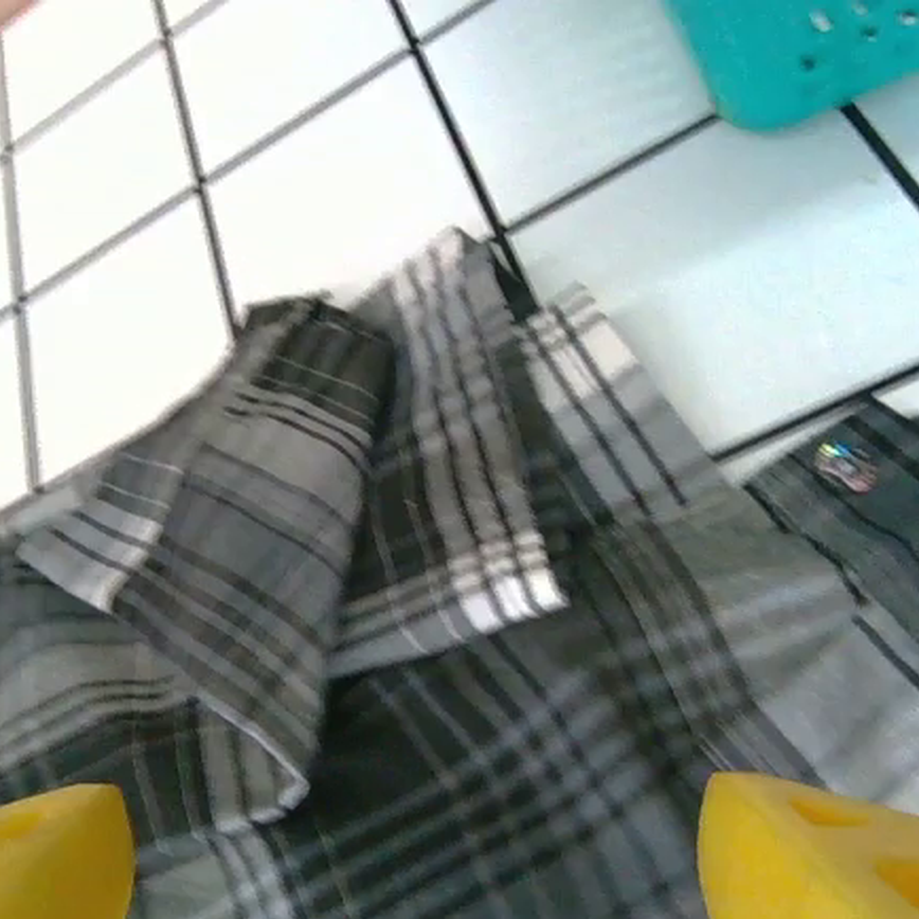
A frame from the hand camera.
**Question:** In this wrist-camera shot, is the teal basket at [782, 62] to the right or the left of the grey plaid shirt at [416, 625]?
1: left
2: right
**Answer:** 2

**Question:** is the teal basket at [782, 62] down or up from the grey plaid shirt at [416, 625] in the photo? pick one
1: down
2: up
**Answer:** 2

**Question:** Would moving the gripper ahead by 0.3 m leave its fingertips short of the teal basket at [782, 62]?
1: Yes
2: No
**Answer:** 2

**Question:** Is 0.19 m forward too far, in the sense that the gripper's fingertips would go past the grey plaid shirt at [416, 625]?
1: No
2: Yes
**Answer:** 2

